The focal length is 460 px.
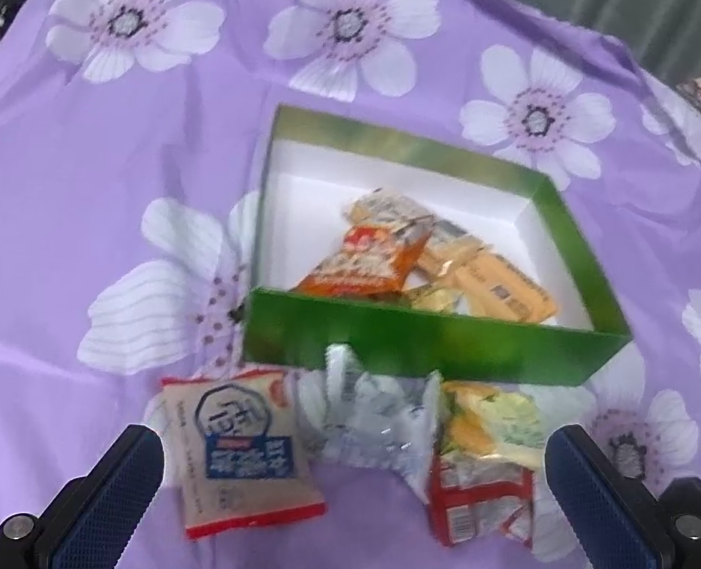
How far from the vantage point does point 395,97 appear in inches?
22.83

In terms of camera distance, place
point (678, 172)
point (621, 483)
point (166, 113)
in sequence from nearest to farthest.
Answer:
point (621, 483), point (166, 113), point (678, 172)

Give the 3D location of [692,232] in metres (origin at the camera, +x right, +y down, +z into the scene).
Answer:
(0.569, -0.090, 0.611)

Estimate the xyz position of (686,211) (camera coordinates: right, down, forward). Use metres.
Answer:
(0.536, -0.120, 0.587)

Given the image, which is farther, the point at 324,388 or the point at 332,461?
the point at 324,388

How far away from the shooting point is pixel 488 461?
0.237 m

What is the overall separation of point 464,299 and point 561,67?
0.484 meters

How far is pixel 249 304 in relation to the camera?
23.0cm

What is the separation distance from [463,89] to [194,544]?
0.594 meters

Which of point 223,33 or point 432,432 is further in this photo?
point 223,33

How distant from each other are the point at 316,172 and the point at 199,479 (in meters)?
0.280

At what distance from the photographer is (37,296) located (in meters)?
0.244

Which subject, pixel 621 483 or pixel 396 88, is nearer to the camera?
pixel 621 483

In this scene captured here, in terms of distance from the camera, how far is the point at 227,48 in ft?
1.729

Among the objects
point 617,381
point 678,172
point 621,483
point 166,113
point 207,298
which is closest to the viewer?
point 621,483

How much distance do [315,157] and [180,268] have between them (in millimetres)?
162

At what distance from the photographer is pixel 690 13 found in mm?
836

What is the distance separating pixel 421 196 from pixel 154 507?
345 millimetres

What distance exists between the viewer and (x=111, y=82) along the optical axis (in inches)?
16.35

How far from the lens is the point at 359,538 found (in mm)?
215

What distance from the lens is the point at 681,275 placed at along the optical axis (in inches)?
20.95

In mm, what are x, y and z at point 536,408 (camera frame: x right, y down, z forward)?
(137, 90, 309)

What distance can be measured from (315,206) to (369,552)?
271 mm
